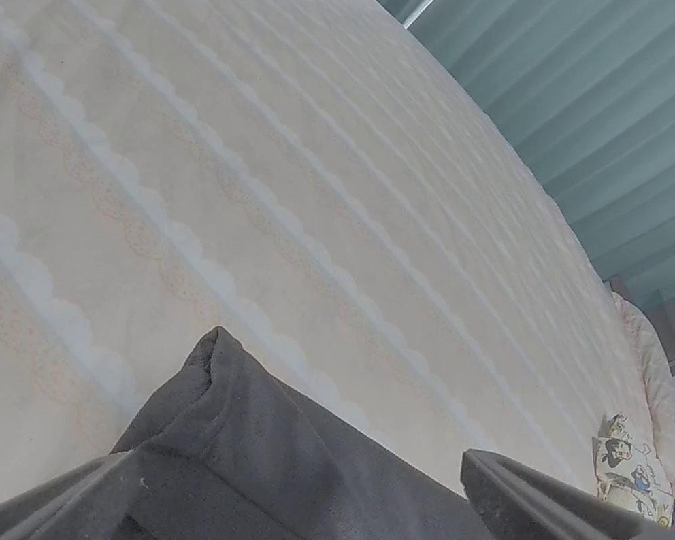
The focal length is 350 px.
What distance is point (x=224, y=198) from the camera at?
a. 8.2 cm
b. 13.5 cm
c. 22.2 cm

c. 22.2 cm

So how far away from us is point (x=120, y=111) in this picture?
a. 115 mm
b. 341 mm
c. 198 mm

c. 198 mm

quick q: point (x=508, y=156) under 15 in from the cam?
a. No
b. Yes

a. No

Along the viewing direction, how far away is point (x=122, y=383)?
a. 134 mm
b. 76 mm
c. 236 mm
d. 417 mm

a. 134 mm

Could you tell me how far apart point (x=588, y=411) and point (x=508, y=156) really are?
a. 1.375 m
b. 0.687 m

b. 0.687 m

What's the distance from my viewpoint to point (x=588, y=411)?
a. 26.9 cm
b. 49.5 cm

b. 49.5 cm

